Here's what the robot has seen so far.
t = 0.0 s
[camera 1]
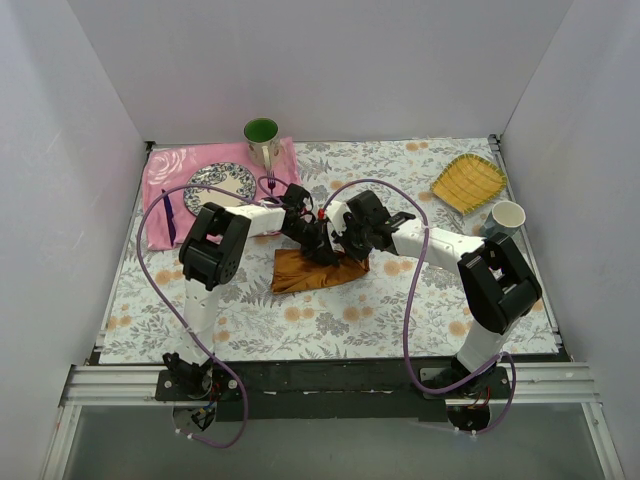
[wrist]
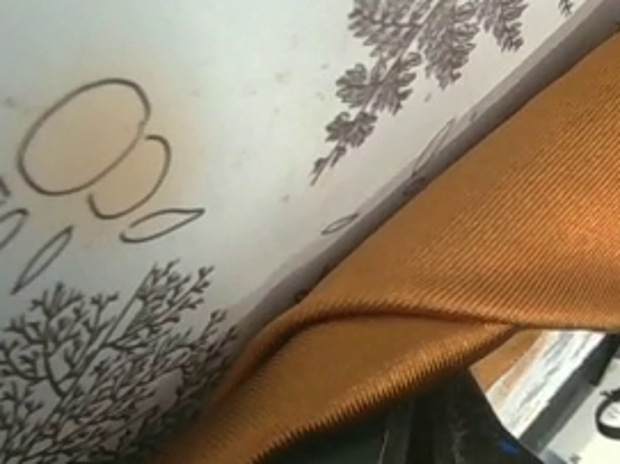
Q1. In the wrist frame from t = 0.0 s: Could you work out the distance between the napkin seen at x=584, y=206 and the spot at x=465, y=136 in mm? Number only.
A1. 20

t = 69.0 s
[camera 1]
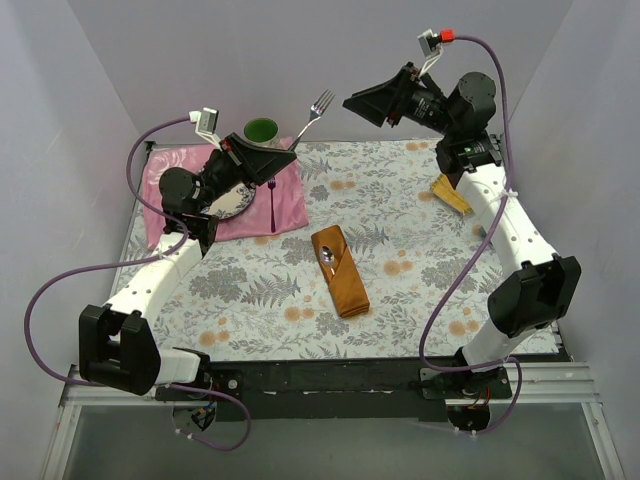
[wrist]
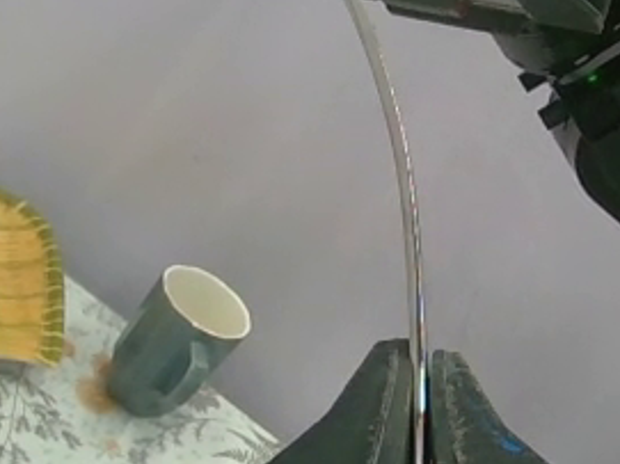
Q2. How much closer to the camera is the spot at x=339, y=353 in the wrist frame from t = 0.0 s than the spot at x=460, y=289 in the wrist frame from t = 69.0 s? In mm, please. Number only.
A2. 716

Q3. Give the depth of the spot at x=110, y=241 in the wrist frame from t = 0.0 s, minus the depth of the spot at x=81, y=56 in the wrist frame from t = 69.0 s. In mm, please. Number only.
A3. -777

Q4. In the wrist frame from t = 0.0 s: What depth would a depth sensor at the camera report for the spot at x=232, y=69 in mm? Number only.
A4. 78

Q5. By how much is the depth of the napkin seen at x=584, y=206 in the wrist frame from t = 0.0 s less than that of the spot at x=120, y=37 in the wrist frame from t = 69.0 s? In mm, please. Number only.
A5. 724

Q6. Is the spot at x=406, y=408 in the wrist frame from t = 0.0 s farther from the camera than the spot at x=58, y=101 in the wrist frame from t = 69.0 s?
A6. No

